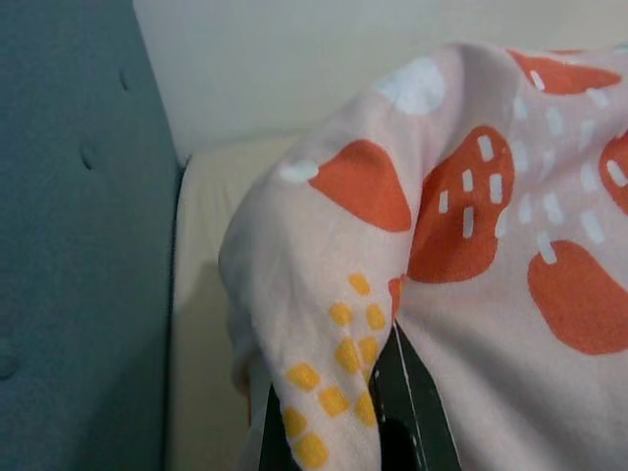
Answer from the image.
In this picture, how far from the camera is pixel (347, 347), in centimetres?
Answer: 6.6
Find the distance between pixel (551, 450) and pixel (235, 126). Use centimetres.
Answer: 84.5
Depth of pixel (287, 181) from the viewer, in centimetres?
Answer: 9.2
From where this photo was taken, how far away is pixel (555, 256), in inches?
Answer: 4.4
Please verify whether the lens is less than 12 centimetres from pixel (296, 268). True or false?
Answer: true
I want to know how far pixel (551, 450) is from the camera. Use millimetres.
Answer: 89
